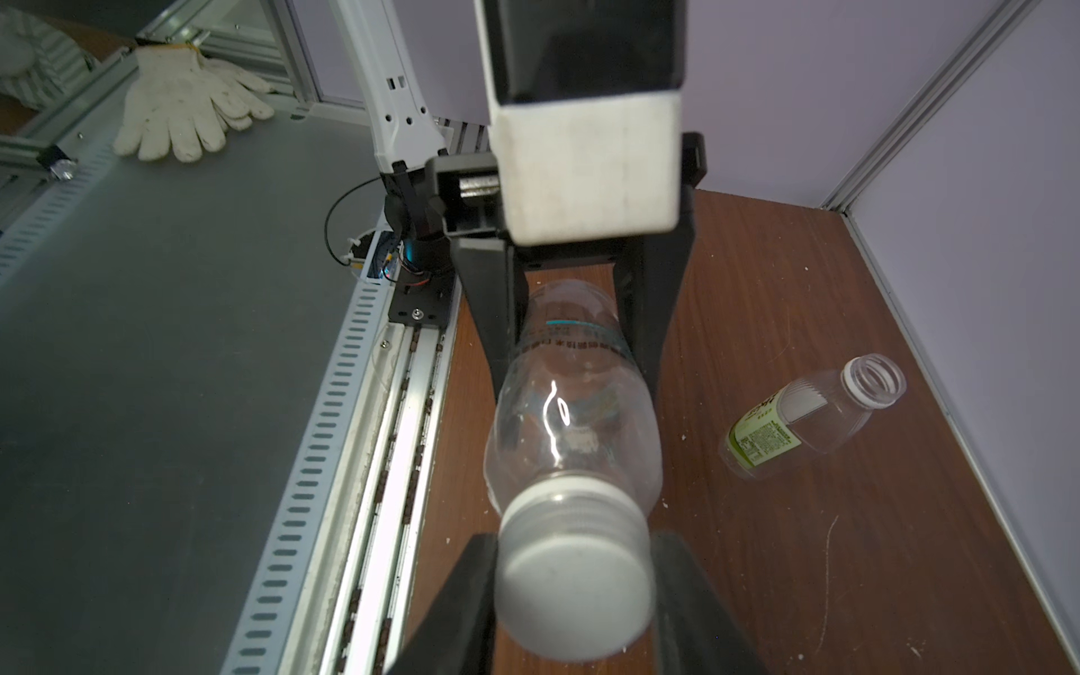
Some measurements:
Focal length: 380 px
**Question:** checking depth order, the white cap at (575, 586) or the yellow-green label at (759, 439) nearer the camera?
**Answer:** the white cap

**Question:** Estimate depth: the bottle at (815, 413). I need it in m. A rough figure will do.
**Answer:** about 0.33 m

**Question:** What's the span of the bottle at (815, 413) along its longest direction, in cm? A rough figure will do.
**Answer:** about 18 cm

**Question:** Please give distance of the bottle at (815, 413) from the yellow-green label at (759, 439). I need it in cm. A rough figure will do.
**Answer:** about 6 cm

